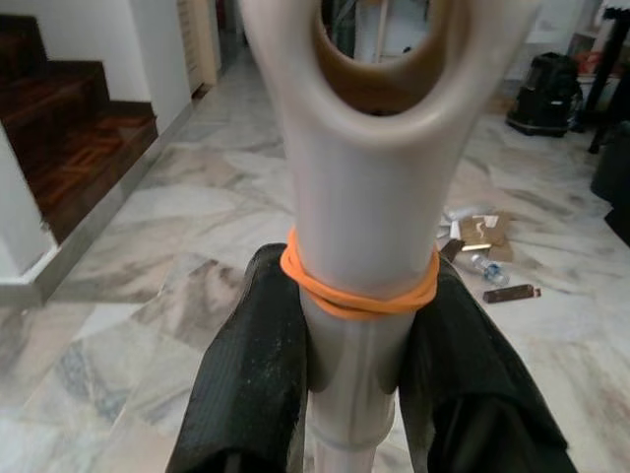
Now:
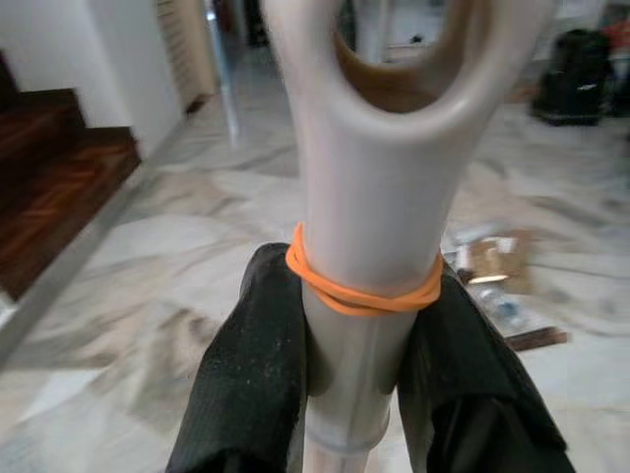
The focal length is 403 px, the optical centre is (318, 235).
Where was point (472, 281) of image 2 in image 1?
[463, 248]
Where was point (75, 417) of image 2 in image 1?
[124, 339]
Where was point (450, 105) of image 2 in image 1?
moved
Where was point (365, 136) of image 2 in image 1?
moved
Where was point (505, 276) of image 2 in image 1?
[490, 245]
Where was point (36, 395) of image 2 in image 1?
[86, 321]
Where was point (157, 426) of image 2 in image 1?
[199, 348]
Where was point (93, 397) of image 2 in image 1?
[138, 325]
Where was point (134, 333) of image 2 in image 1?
[168, 277]
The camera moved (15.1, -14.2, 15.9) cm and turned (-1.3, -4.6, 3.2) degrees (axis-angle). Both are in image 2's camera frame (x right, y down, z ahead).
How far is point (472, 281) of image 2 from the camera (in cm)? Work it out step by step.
In image 1: (463, 248)
Lens distortion: small
Corrected for the turn = (463, 248) rotated by (1.3, 4.6, -3.2) degrees = (501, 230)
Shift in y = 230 − 281 = -51 px
Pixels from centre = 230 − 235 = -5 px
Depth = (focal length × move down − pixels from centre × move ahead) / shift = (403 × (-14.2) − (-5) × 15.9) / (-51) = (-5722.6 − (-79.5)) / (-51) = -5643.1 / (-51) = 110.6 cm
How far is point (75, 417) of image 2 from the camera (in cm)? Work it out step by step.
In image 1: (124, 339)
Lens distortion: small
Corrected for the turn = (124, 339) rotated by (1.3, 4.6, -3.2) degrees = (169, 335)
Shift in x = 169 − 75 = 94 px
Pixels from centre = 169 − 318 = -149 px
Depth = (focal length × move right − pixels from centre × move ahead) / shift = (403 × 15.1 − (-149) × 15.9) / 94 = (6085.3 − (-2369.1)) / 94 = 8454.4 / 94 = 89.9 cm
